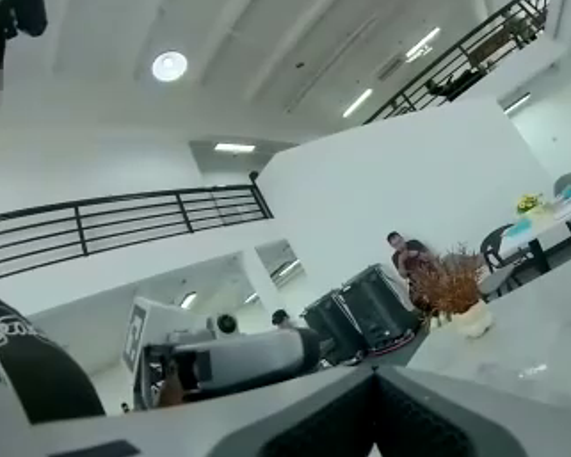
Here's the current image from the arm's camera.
I'd like the distance from the camera to point (500, 72). Report lengths in metres. Reply in plain English.
The distance between the lens and point (500, 72) is 3.15 meters.
Estimate the distance between the camera and point (232, 88). Report lengths in metres. Reply in plain English.
The distance from the camera to point (232, 88) is 6.40 meters.
Give me the range from the camera to point (200, 374). Report lengths in metres. Reply in plain English.
Point (200, 374) lies at roughly 0.17 meters from the camera.
what depth is point (566, 146) at
Report lengths in metres. Reply in plain English.
Point (566, 146) sits 3.13 meters from the camera.
So how far away from us is point (207, 13) in this picture in metres? Reply in plain English.
From where the picture was taken, point (207, 13) is about 4.51 meters away.
quick q: point (440, 237) farther from cam than point (415, 15)?
Nope.
Say how far point (500, 72) is from point (200, 374). Report lengths in metres. Reply in plain English.
A string stretched from point (500, 72) to point (200, 374) would measure 5.35 meters.
